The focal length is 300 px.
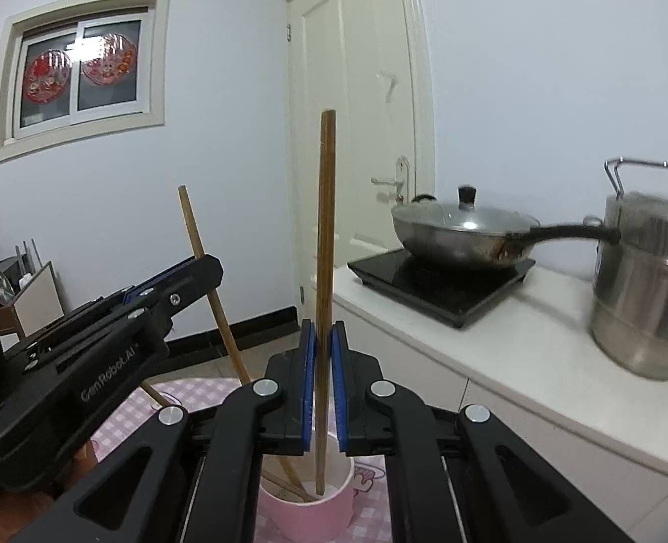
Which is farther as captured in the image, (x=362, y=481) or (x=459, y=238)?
(x=459, y=238)

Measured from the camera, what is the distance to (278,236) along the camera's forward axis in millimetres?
1729

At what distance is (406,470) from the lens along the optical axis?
0.052 m

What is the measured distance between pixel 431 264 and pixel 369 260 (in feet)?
0.423

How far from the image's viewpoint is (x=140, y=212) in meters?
1.265

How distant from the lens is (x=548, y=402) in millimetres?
270

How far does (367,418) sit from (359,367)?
2.1cm

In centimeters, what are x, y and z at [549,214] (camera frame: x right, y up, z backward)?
(54.3, 13.4, -61.9)

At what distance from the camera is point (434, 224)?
1.606ft

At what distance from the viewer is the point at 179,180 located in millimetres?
1334

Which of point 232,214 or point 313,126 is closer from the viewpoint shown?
point 313,126

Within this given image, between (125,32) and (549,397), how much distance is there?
6.766 feet

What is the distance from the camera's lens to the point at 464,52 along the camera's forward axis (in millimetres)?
652

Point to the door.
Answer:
[351, 93]

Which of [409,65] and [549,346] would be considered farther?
[409,65]

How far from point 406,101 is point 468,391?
0.886m

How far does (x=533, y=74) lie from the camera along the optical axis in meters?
0.522

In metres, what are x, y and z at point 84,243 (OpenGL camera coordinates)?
(-1.219, 0.118, -1.124)
